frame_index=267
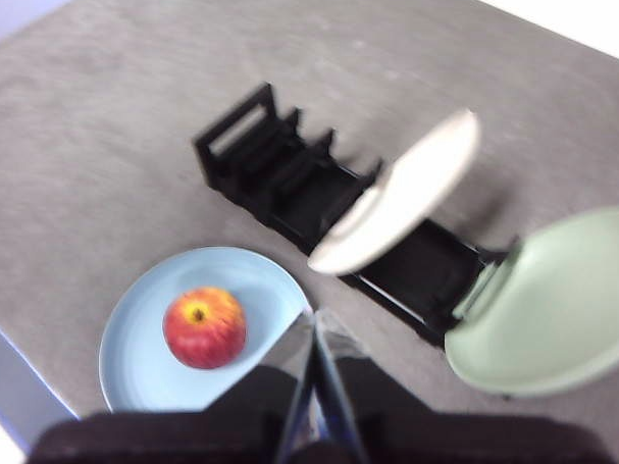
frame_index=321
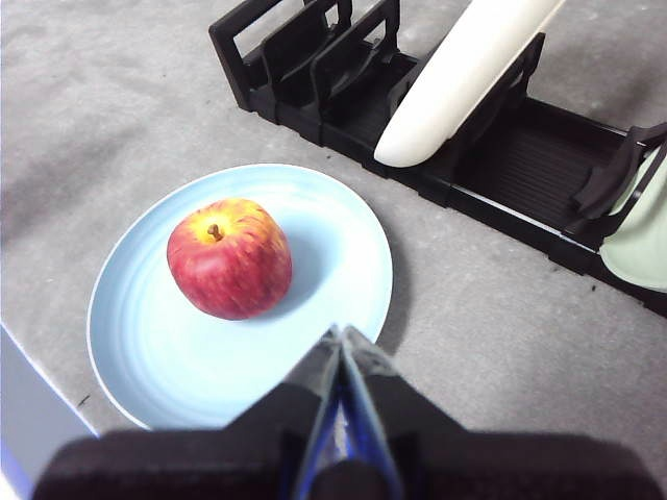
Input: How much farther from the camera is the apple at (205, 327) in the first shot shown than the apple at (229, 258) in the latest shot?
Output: 13.0 cm
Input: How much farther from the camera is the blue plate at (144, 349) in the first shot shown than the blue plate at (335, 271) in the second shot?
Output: 12.1 cm
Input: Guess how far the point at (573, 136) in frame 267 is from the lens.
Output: 58.1 cm
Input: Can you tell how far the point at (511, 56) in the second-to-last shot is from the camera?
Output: 65.7 cm
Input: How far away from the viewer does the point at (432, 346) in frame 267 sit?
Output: 45.1 cm
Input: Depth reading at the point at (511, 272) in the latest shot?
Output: 30.9 cm
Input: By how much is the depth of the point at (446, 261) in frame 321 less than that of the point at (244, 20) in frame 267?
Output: 38.5 cm
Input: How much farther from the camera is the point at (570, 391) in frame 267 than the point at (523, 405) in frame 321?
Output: 16.3 cm
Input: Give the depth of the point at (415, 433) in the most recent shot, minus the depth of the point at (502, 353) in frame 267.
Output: -32.2 cm
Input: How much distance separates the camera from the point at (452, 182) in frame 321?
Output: 32.5 cm
